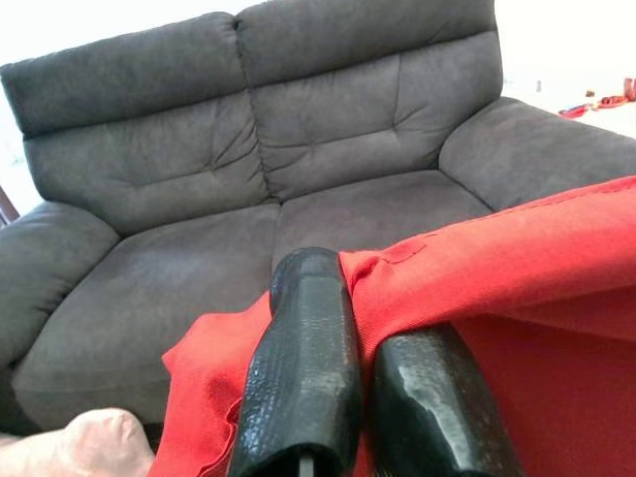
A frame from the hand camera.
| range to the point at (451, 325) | 2.5in |
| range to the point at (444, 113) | 42.2in |
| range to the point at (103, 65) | 41.7in |
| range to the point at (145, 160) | 44.1in |
